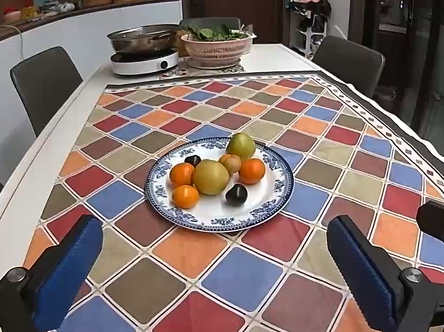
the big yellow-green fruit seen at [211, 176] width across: 5.0 cm
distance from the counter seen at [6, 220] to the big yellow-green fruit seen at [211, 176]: 33.9 cm
